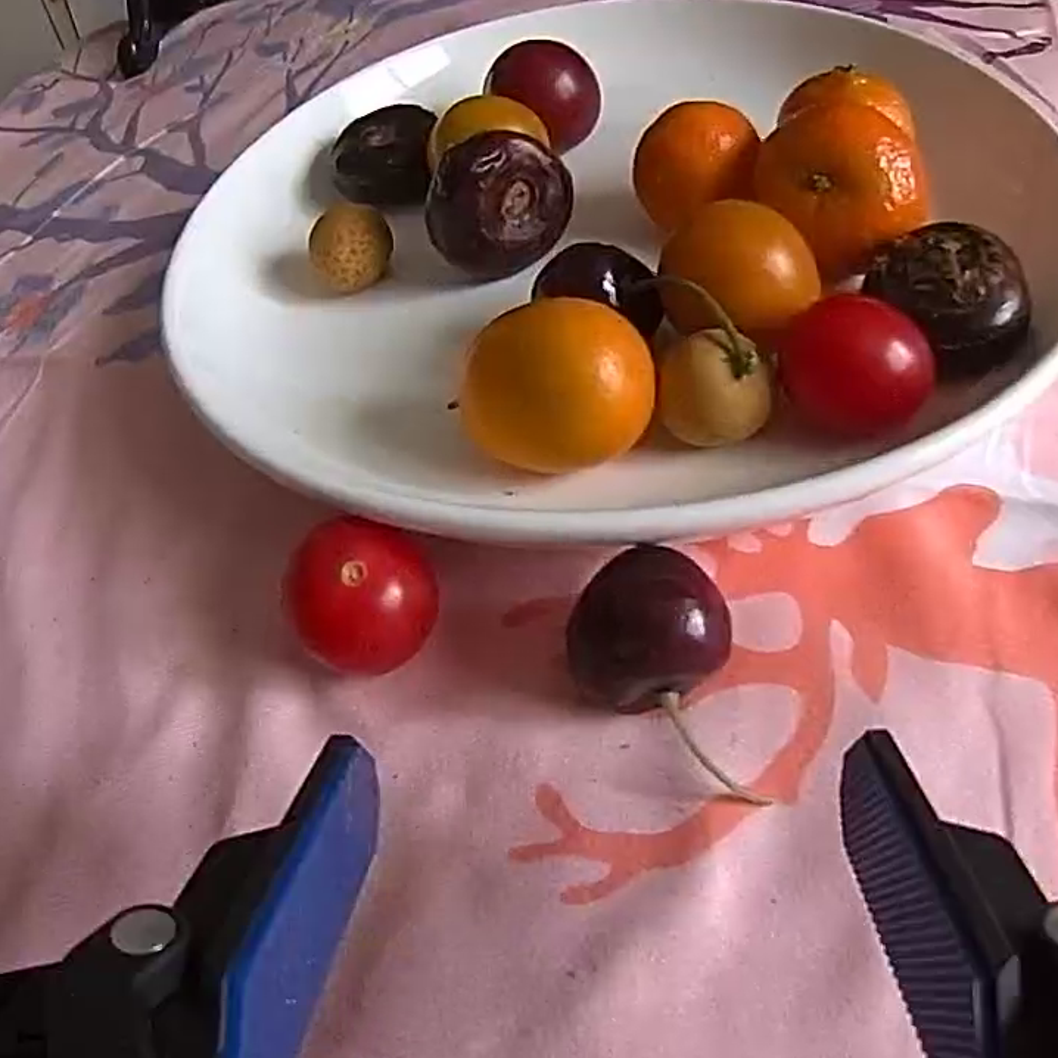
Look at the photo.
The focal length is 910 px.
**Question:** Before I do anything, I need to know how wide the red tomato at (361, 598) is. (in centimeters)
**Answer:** I'd put it at 2.9 centimeters.

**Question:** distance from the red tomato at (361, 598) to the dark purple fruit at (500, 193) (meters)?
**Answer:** That's roughly 0.117 meters.

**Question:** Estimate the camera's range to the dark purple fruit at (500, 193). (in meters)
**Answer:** About 0.220 meters.

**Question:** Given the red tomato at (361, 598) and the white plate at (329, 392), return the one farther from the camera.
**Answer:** The white plate, I'd say.

